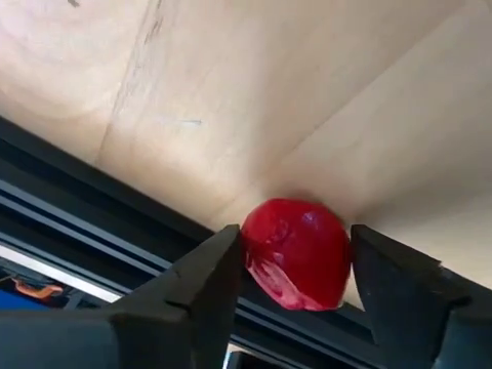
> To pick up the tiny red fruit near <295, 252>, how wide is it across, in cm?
~3.2 centimetres
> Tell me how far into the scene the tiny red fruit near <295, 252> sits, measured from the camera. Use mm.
~98 millimetres
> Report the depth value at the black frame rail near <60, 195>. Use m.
~0.115 metres
